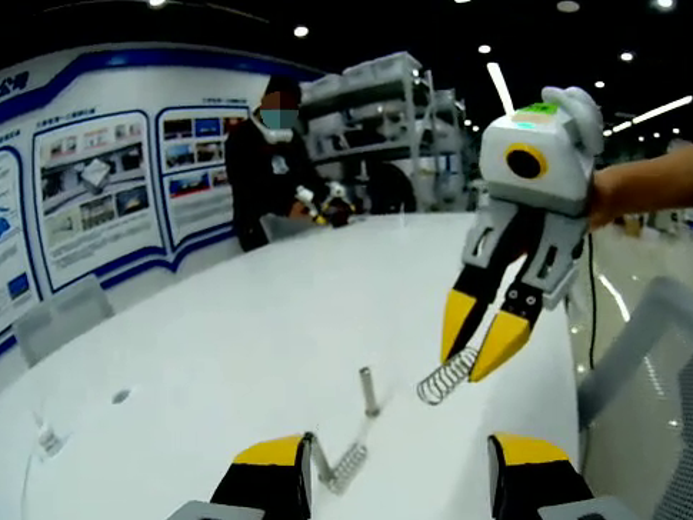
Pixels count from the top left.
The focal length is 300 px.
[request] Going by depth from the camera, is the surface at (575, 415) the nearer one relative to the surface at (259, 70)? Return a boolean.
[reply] True
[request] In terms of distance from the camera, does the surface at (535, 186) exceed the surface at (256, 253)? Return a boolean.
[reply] False
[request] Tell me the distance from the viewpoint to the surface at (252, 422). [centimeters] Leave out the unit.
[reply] 30
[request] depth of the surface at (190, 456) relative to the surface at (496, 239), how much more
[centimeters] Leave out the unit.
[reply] 6
